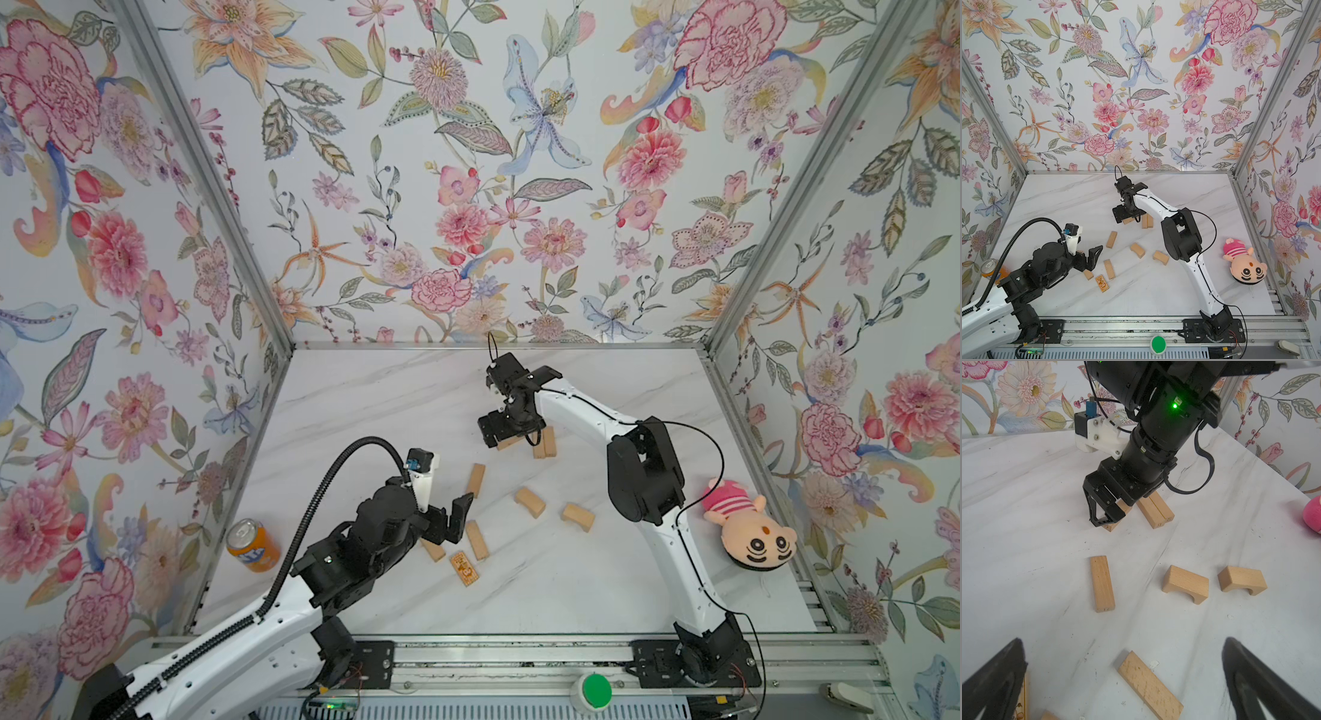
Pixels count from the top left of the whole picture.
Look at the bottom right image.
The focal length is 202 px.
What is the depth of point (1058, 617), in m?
0.263
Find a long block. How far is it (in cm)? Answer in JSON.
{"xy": [1103, 583], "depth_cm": 28.5}
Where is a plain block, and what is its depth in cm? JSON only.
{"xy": [1150, 684], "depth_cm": 22.4}
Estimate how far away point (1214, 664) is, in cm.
26.1
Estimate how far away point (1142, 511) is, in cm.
39.7
